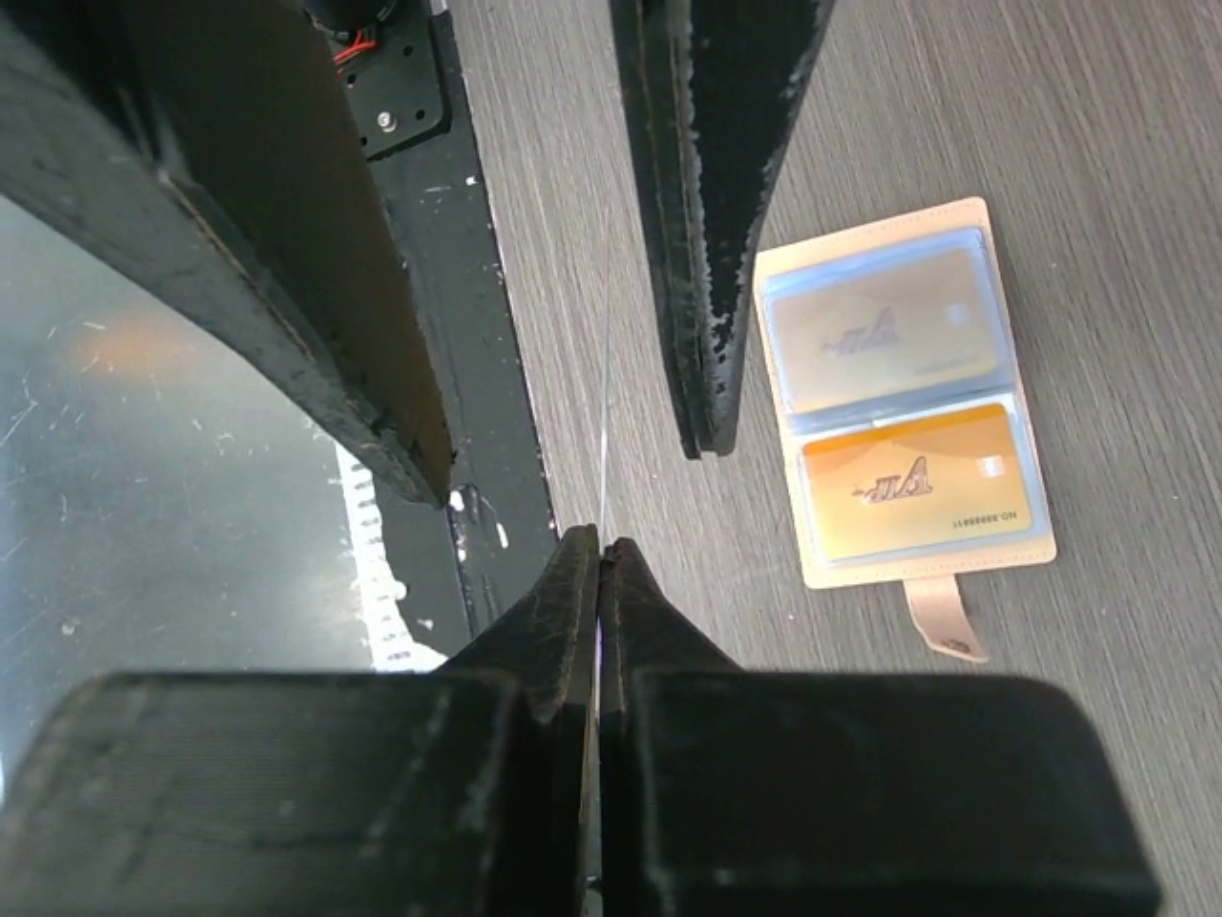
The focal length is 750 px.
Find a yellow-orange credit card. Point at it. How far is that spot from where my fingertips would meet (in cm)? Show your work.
Where the fingertips would meet: pixel (599, 548), depth: about 14.9 cm
Yellow-orange credit card: pixel (923, 482), depth: about 32.2 cm
Forward = object depth - fingertip depth = 32.2 - 14.9 = 17.3 cm
Right of the fingertips: about 13.6 cm
Down from the fingertips: about -0.7 cm
Total distance = sqrt(forward^2 + right^2 + down^2) = sqrt(17.3^2 + 13.6^2 + (-0.7)^2) = 22.0 cm
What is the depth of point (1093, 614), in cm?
30.4
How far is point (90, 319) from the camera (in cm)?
51.4
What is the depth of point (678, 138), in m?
0.063
